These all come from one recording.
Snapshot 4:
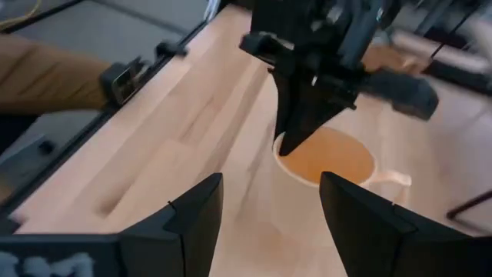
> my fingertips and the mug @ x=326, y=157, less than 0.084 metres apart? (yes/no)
no
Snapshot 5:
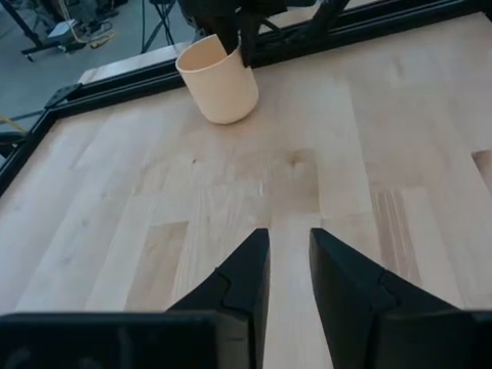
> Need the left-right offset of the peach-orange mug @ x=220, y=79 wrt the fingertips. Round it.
0.06 metres left
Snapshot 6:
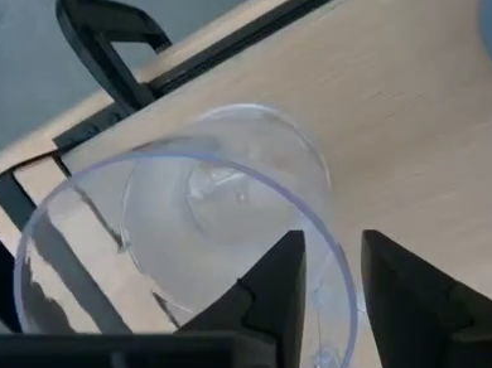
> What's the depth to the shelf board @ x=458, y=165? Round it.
approx. 0.15 metres
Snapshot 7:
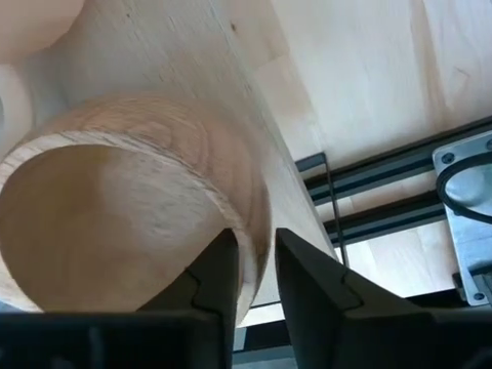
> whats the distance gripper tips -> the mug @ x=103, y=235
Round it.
approx. 0.07 metres
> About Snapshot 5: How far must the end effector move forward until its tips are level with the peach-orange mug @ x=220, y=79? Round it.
approx. 0.31 metres
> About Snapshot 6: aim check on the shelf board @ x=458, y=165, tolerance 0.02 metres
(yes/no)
no
